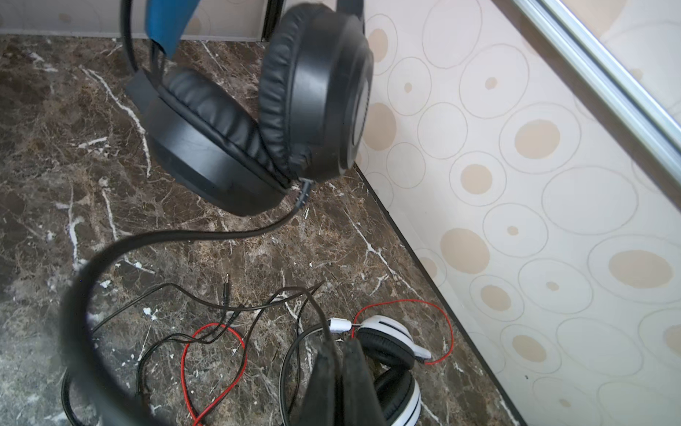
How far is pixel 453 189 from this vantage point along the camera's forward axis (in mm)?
522

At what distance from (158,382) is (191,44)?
0.632 m

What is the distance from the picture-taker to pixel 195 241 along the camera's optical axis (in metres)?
0.402

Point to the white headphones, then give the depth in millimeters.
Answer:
(391, 349), 380 millimeters

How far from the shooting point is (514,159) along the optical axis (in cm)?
42.5

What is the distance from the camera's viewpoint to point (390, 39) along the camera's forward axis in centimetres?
50.6

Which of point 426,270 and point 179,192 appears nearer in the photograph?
point 179,192

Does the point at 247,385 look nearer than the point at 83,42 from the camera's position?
Yes

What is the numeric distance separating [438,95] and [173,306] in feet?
1.842

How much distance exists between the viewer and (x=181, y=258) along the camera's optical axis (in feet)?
1.256

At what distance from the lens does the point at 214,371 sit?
34.5 cm

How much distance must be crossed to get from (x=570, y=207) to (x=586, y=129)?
0.112 meters

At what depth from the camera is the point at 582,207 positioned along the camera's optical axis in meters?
0.381

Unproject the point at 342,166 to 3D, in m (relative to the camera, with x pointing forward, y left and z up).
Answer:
(0.156, -0.001, 0.028)

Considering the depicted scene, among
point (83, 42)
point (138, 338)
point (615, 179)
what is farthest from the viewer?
point (83, 42)

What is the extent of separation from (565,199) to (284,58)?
1.556 feet

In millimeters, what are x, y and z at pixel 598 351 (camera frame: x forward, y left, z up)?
(429, -447, -224)

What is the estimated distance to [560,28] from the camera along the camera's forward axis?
0.315 metres
